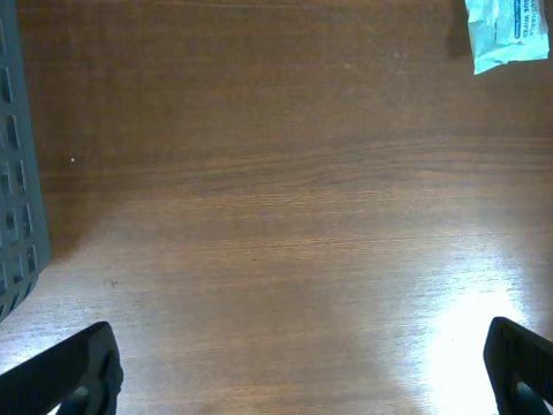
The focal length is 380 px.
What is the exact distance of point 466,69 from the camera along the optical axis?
364mm

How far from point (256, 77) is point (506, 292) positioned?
36.1 centimetres

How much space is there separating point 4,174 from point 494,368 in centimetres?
36.1

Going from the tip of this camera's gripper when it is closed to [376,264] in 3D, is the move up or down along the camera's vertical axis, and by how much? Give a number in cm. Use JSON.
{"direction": "down", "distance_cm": 2.8}

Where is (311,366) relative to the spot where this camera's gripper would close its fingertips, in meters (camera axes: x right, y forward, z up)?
(0.034, 0.322, -0.144)

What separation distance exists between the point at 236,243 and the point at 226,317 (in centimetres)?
8.3

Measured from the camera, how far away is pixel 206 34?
357 millimetres

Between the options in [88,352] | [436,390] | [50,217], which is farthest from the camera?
[436,390]

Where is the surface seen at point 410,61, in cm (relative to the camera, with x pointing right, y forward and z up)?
(13.4, 36.2, 14.5)

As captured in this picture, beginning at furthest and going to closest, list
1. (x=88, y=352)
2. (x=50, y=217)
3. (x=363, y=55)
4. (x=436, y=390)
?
(x=436, y=390) → (x=50, y=217) → (x=363, y=55) → (x=88, y=352)

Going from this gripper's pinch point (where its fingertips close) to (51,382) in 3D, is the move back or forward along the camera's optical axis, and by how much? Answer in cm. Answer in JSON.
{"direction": "back", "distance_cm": 2.0}

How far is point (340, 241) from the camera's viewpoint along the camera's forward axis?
393 mm

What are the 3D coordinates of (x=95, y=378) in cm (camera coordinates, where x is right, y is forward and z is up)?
(-4.2, 8.9, -3.9)

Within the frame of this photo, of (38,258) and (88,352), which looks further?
(38,258)

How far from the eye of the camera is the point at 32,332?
0.406 metres

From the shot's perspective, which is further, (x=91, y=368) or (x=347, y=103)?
(x=347, y=103)

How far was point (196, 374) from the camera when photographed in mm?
417

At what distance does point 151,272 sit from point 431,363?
0.329 m

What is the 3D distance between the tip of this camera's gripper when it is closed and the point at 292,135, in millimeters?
298

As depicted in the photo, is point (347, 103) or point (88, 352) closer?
point (88, 352)

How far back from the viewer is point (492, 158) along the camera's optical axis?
37.9 centimetres

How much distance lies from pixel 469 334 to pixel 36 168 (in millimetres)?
489

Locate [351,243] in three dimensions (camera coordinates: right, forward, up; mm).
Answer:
(81, 394, -39)

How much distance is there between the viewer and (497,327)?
0.087 meters

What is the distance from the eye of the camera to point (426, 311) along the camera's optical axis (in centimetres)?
40.8

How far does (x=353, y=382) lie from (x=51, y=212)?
0.368 metres

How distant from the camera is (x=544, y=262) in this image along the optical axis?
1.312 ft
